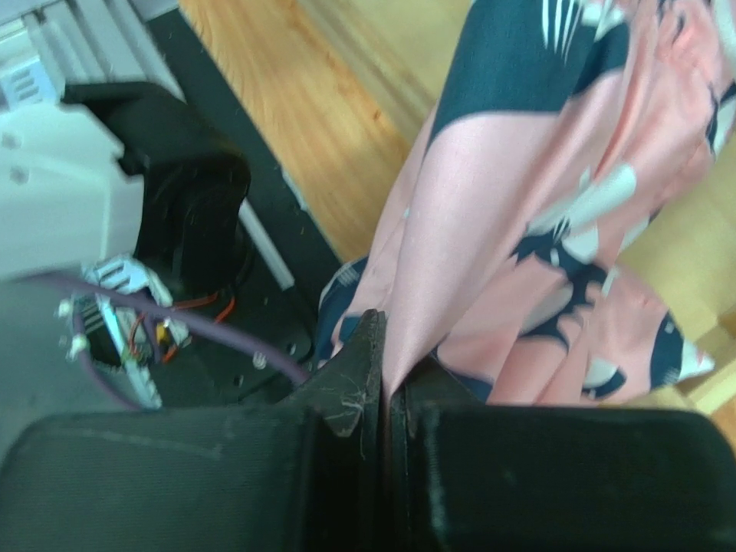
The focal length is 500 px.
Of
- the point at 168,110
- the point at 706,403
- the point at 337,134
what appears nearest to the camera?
the point at 168,110

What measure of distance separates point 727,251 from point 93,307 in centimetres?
46.2

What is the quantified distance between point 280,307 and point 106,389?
12.7cm

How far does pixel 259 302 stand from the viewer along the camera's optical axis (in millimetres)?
351

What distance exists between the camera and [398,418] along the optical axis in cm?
8.2

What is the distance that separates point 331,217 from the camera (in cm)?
38.1

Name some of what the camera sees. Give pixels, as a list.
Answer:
- pink shorts (508, 231)

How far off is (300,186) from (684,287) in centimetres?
29.4

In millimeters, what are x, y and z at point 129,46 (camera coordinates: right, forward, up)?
(-212, 448, 205)

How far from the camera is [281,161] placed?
40.1 cm

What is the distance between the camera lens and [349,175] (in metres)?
0.392

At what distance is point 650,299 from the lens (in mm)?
293

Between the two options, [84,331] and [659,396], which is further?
[84,331]

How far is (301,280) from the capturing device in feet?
1.212

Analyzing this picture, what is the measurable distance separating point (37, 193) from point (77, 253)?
35 mm

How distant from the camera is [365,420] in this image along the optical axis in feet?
0.253

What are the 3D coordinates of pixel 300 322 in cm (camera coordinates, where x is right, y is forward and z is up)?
(-4.6, 34.8, -3.2)

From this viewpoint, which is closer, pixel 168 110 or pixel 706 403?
pixel 168 110
